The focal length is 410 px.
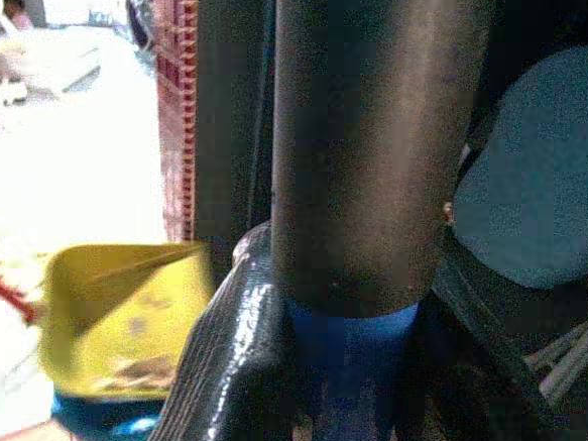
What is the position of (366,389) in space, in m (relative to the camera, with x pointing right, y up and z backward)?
(0.012, -0.027, -0.066)

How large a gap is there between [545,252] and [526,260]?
0.110 feet

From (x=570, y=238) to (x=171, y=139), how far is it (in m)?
0.74

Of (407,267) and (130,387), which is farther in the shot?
(130,387)

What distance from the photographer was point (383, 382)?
0.218 feet

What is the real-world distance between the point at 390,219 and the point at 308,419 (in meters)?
0.04

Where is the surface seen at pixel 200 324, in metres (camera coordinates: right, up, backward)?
(-0.014, -0.016, -0.063)

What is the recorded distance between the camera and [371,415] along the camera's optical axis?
0.229 ft

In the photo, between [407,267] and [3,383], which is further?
[3,383]

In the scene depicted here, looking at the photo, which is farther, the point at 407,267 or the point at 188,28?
the point at 188,28

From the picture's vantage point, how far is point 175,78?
27.13 inches

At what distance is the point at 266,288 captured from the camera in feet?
0.21

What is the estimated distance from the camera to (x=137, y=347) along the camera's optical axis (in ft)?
2.01

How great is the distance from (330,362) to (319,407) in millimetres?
10

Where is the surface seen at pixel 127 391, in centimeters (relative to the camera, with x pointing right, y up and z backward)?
(-23.2, -23.7, -57.5)

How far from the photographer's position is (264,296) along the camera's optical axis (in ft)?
0.20

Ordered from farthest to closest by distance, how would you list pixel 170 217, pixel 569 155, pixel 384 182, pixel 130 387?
1. pixel 170 217
2. pixel 569 155
3. pixel 130 387
4. pixel 384 182

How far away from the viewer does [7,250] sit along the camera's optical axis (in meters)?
1.23

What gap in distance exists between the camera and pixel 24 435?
2.796 feet

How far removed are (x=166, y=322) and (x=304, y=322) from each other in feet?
2.04

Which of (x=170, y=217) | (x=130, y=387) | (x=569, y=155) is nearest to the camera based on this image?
(x=130, y=387)

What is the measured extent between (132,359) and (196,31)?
49.9 cm

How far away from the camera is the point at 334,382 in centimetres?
6.5
